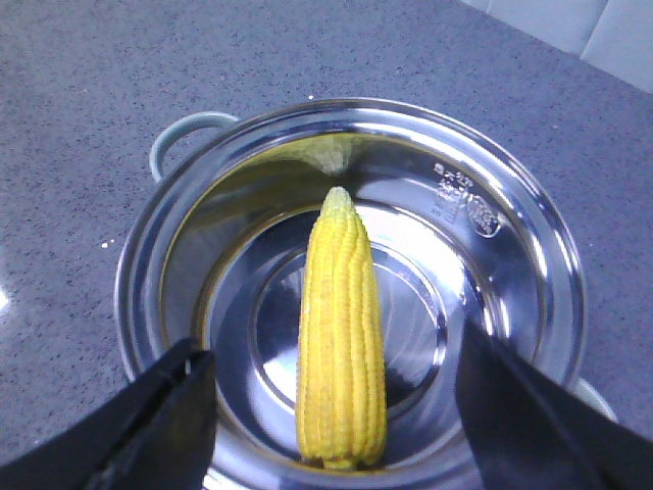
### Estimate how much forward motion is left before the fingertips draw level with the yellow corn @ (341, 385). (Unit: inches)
Approximately 4.9in.

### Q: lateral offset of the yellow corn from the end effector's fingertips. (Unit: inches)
Should be 0.2in right.

